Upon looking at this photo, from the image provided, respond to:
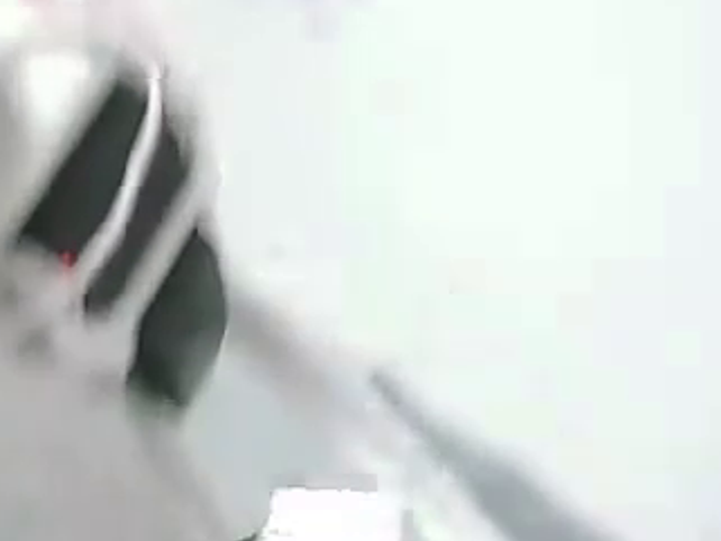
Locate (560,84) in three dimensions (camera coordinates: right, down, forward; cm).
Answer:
(10.2, -9.4, 52.2)

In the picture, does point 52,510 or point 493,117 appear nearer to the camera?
point 52,510

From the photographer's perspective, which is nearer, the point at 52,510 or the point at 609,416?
the point at 52,510

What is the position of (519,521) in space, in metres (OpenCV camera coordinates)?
(0.078, 0.123, 0.486)

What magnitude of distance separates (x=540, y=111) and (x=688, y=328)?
5.44 inches

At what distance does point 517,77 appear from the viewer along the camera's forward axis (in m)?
0.54

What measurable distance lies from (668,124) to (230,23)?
0.33m

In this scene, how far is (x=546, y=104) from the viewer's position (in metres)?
0.53

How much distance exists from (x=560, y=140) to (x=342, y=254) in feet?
0.55

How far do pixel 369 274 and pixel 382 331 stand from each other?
3.5cm

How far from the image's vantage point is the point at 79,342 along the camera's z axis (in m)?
0.18

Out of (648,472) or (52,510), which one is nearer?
(52,510)

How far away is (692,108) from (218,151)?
0.34m

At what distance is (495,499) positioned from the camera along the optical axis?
0.50m

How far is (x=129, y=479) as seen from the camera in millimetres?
429

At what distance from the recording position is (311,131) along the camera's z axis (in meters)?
0.65

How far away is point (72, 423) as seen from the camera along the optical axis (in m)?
0.46

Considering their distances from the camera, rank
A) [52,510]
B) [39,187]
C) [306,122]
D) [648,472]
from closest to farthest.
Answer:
[39,187]
[52,510]
[648,472]
[306,122]

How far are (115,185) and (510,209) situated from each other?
393mm

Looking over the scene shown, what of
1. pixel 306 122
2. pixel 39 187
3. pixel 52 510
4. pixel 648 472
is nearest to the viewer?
pixel 39 187

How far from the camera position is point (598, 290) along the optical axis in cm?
50.9

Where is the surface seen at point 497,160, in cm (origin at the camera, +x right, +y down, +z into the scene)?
(7.4, -5.9, 55.0)

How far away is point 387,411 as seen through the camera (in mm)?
556
